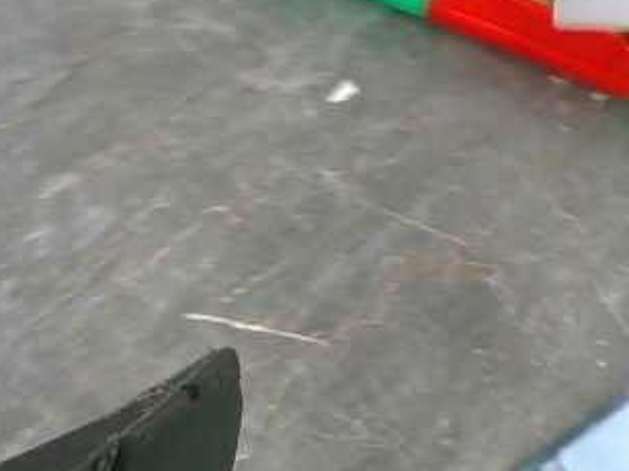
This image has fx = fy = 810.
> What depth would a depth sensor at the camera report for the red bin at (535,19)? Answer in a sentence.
The scene depth at the red bin at (535,19) is 412 mm.
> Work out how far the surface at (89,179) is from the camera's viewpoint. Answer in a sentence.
From where the picture was taken, the surface at (89,179) is about 430 mm away.
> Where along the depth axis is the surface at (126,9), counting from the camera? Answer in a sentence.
The estimated depth of the surface at (126,9) from the camera is 468 mm.
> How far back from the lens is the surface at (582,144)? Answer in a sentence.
Along the camera's viewing axis, the surface at (582,144) is 433 mm out.
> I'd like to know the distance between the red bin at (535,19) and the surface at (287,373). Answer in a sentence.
The vector from the red bin at (535,19) to the surface at (287,373) has a length of 222 mm.
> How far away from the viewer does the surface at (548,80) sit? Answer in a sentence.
The depth of the surface at (548,80) is 449 mm.
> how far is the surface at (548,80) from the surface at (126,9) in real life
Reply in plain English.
Straight-line distance, the surface at (126,9) to the surface at (548,80): 239 mm.
